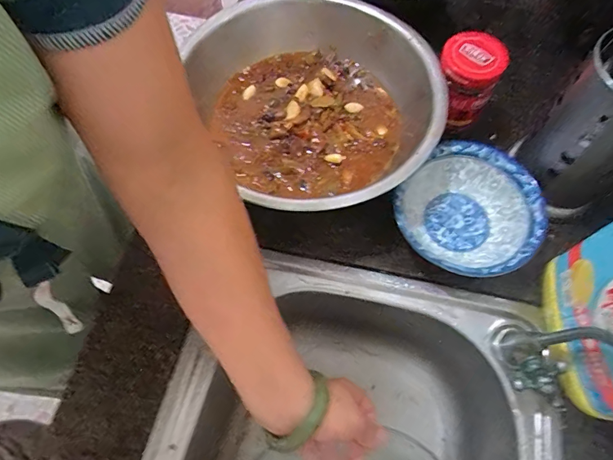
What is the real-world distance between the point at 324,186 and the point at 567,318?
26.4 centimetres

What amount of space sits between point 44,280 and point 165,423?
17.9 cm

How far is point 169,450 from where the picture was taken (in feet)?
1.21

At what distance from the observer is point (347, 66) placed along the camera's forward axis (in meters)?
0.50

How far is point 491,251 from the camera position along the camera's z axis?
1.353 feet

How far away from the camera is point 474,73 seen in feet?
1.36

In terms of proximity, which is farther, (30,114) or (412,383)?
(412,383)

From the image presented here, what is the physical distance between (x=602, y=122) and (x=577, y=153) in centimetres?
3.9

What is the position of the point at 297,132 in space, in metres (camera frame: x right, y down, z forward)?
(-0.009, -0.112, 0.461)

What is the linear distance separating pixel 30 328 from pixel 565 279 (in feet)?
1.76

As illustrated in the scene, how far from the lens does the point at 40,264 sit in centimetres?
38.0

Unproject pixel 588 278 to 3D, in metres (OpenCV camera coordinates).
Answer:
(0.236, 0.040, 0.326)

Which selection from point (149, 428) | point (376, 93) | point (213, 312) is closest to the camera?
point (213, 312)

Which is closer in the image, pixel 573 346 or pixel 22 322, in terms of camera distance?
pixel 573 346

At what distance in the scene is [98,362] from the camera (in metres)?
0.39

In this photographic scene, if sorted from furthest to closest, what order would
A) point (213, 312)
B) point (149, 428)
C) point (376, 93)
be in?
1. point (376, 93)
2. point (149, 428)
3. point (213, 312)

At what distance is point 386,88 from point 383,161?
0.336 ft

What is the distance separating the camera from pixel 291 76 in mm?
504

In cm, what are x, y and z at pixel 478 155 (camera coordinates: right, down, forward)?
(18.9, -8.2, 43.3)

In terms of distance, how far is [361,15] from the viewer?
1.545ft

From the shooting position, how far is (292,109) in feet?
1.56

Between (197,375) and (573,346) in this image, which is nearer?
(573,346)
